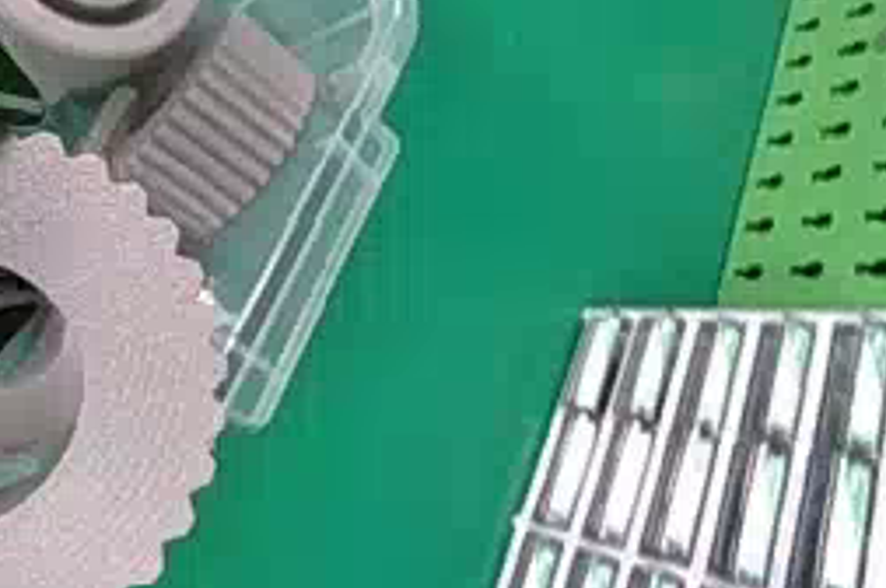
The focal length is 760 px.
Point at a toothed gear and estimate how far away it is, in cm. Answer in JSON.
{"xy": [201, 155], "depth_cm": 32.3}
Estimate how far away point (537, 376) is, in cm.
55.2
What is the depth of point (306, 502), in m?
0.439
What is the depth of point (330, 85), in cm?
34.7
